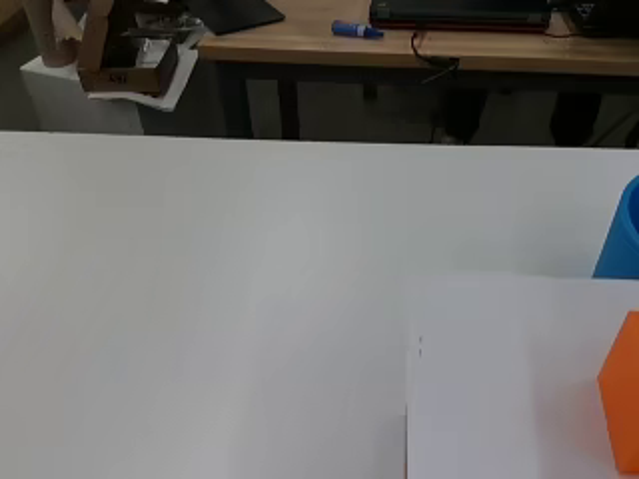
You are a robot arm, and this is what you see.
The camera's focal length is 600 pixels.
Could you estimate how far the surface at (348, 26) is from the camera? about 1264 millimeters
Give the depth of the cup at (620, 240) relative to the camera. about 506 millimeters
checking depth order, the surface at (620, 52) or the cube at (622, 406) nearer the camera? the cube at (622, 406)
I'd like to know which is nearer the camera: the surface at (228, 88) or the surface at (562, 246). the surface at (562, 246)
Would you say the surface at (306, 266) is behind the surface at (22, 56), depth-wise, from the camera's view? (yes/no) no
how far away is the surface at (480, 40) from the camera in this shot about 1234 millimeters
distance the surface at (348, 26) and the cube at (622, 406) about 1122 millimeters
